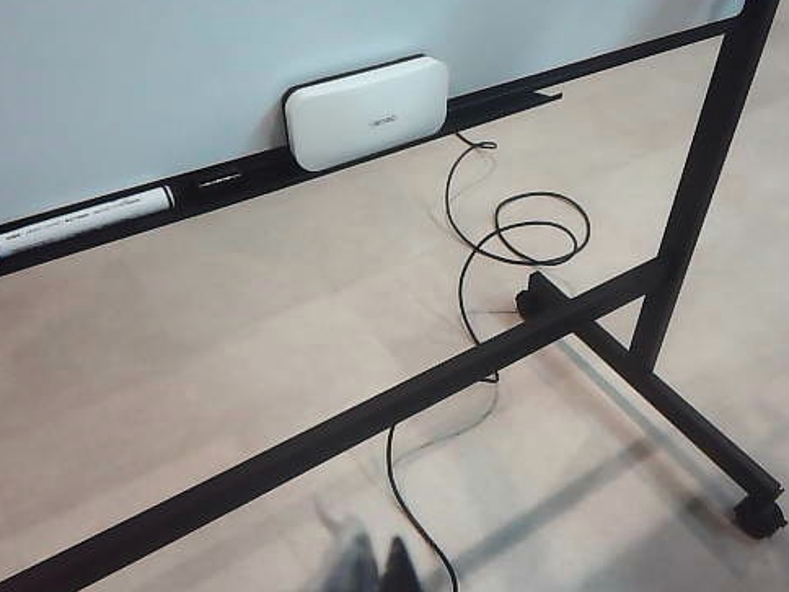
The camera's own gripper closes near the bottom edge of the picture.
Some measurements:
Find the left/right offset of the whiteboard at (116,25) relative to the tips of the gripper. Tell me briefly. Roughly 7.4 inches to the left for the whiteboard.
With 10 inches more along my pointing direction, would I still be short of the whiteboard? yep
